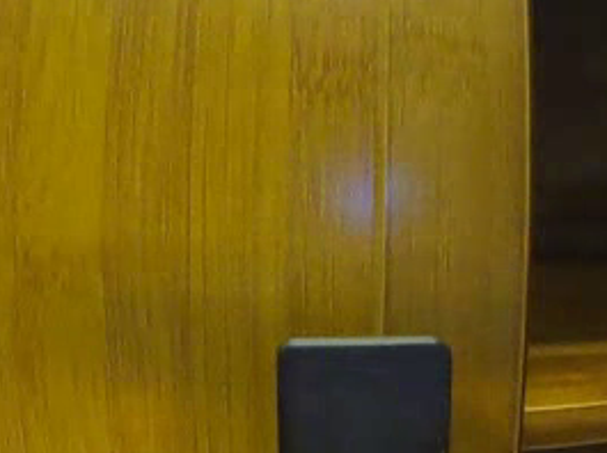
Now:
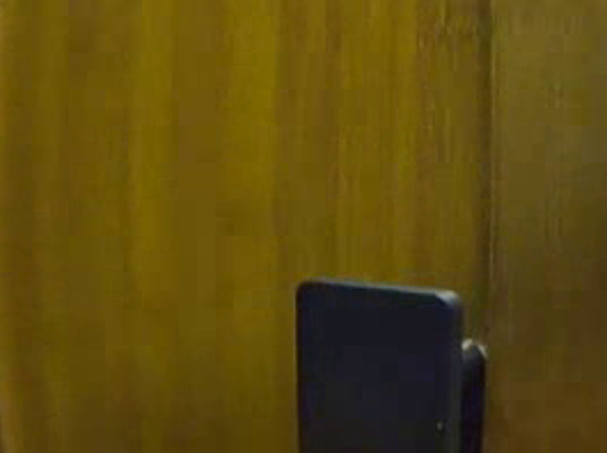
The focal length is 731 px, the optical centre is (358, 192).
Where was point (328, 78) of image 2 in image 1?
moved
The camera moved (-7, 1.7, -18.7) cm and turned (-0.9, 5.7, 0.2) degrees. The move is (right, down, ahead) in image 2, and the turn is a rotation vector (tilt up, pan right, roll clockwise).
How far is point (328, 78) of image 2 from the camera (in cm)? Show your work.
Match in image 1: it moved, so can't triangulate
Depth by eye ≈ 17.8 cm
